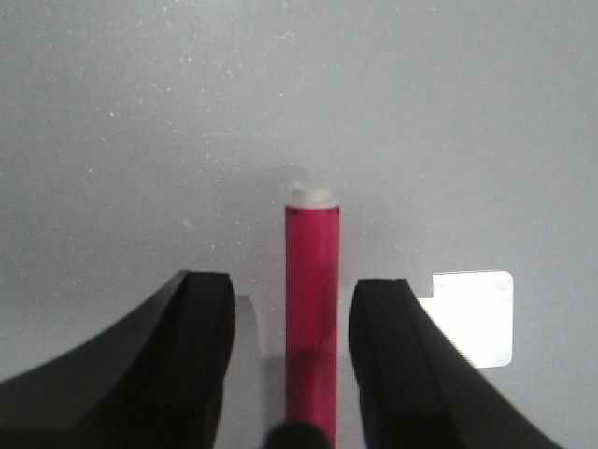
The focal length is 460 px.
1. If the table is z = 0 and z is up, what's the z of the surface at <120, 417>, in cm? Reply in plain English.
It's 6.9 centimetres up.
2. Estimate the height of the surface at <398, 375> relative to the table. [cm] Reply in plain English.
It's 6.0 centimetres up.
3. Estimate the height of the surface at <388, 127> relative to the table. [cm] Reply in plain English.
Its height is 0.0 centimetres.
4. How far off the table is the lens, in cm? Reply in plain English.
The camera is at 13.8 centimetres.
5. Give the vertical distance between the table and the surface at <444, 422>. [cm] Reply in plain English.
Its height is 7.1 centimetres.
